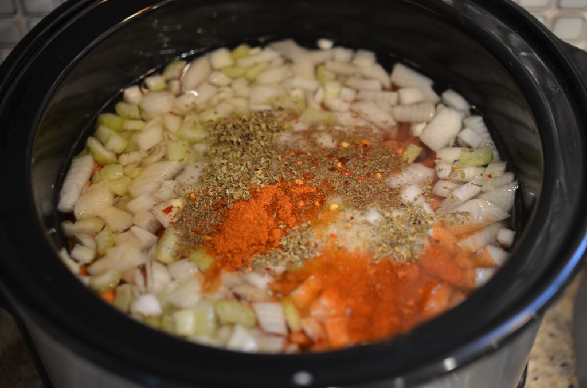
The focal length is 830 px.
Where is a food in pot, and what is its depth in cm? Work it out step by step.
Location: (287, 201)
Endpoints: (62, 205), (512, 194)
Size in the image = √((512 - 62)² + (205 - 194)²) = 450 px
Real size ≈ 23.8 cm
Distance from the camera = focal length × real size / size in the image = 830 × 23.8 / 450 = 43.9 cm
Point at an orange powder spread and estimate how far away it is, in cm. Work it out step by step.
Location: (374, 292)
Endpoints: (273, 291), (472, 280)
Size in the image = √((472 - 273)² + (291 - 280)²) = 199 px
Real size ≈ 9.5 cm
Distance from the camera = focal length × real size / size in the image = 830 × 9.5 / 199 = 39.6 cm
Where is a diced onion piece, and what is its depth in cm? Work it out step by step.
Location: (75, 182)
Endpoints: (62, 212), (87, 154)
Size in the image = √((87 - 62)² + (212 - 154)²) = 63 px
Real size ≈ 3.4 cm
Distance from the camera = focal length × real size / size in the image = 830 × 3.4 / 63 = 44.8 cm
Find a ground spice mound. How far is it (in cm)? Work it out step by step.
Location: (261, 222)
Endpoints: (215, 255), (312, 186)
Size in the image = √((312 - 215)² + (255 - 186)²) = 119 px
Real size ≈ 6.1 cm
Distance from the camera = focal length × real size / size in the image = 830 × 6.1 / 119 = 42.5 cm
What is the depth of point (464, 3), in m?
0.46
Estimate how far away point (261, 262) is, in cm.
40.8
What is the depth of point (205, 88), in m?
0.50
